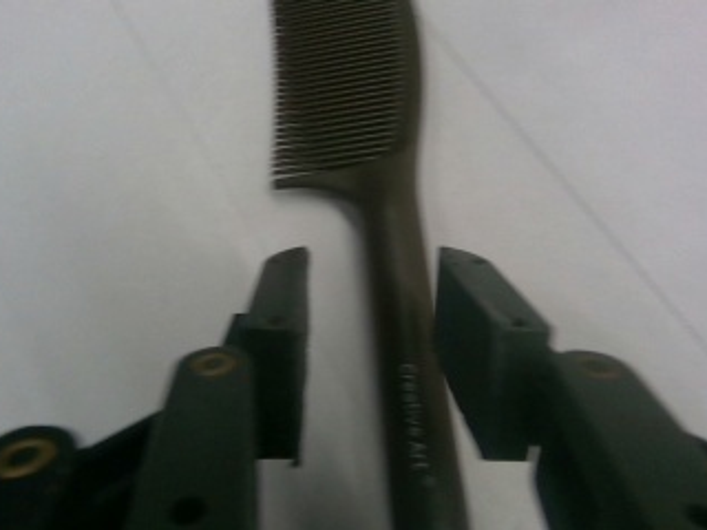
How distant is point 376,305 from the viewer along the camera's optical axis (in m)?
0.144

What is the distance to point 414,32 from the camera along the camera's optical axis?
0.170m

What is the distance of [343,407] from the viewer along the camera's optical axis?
139 millimetres

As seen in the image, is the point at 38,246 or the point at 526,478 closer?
the point at 526,478

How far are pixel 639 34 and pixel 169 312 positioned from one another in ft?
0.610

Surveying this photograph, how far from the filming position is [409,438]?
0.117 meters

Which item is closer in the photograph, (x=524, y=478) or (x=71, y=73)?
(x=524, y=478)

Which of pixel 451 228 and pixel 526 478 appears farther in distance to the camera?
pixel 451 228

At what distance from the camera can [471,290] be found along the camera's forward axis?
8.5cm

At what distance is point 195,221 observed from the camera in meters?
0.156

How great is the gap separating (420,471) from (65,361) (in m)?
0.112

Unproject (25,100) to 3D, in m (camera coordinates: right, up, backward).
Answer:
(-0.122, 0.061, -0.170)

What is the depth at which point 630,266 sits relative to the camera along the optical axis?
14.9 cm

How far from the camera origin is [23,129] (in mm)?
167

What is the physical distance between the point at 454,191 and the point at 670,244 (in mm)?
67

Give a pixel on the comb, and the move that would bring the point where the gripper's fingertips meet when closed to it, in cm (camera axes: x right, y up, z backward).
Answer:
(381, 166), offset (0.6, 3.8, -4.1)

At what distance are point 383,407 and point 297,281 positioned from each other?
0.059 meters

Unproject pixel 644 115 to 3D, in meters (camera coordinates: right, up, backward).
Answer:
(0.096, 0.049, -0.163)
